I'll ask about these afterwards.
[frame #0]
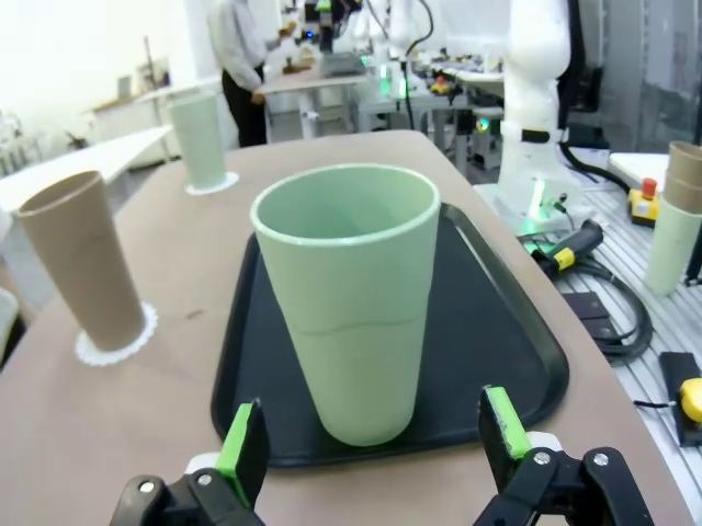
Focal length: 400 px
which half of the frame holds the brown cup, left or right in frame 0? left
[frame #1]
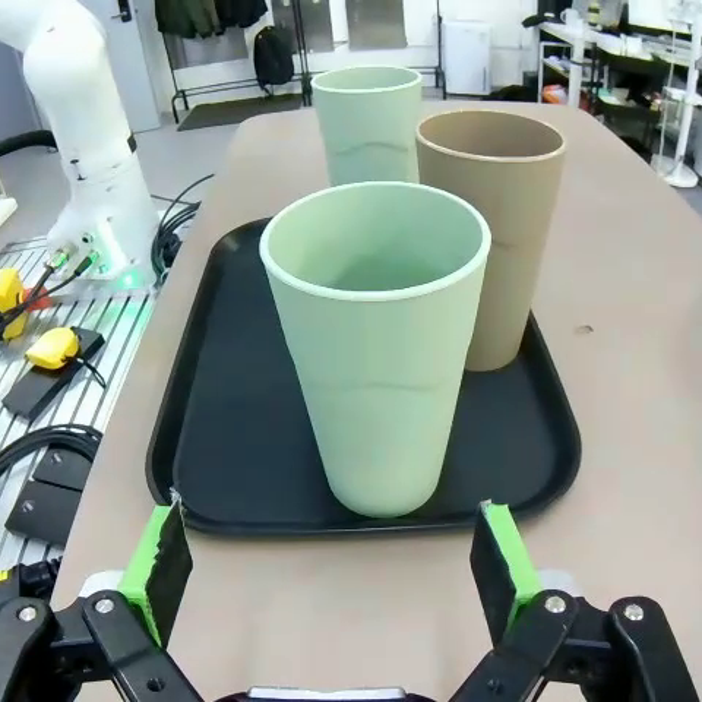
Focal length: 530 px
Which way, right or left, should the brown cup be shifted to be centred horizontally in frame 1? left
